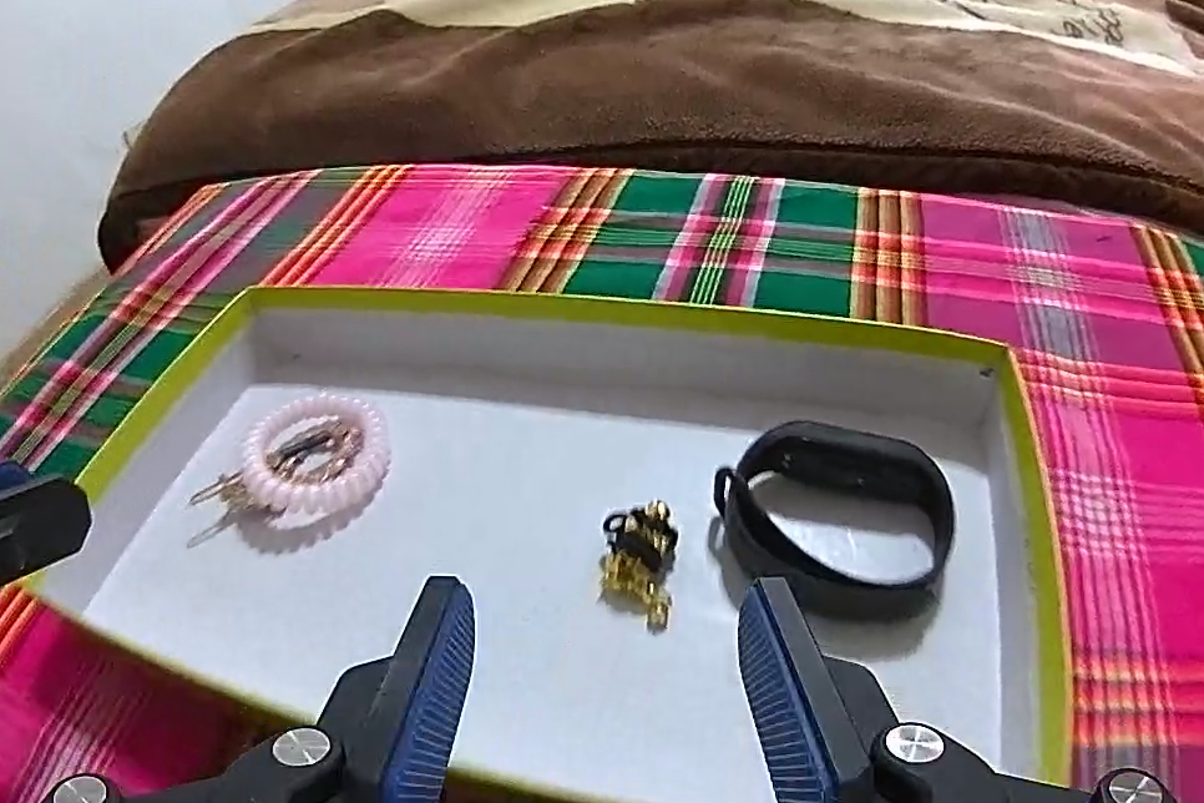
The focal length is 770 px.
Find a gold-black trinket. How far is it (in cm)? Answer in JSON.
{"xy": [641, 562], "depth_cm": 19.4}
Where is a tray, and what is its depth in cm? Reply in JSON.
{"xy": [1031, 569], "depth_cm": 16.5}
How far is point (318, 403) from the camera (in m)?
0.252
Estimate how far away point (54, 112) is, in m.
1.158
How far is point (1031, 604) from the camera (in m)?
0.160
